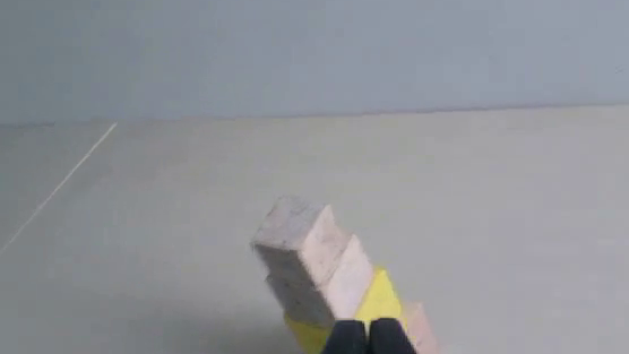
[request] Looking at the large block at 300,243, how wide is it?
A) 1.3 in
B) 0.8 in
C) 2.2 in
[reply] C
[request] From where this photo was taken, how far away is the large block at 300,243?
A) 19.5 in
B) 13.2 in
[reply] B
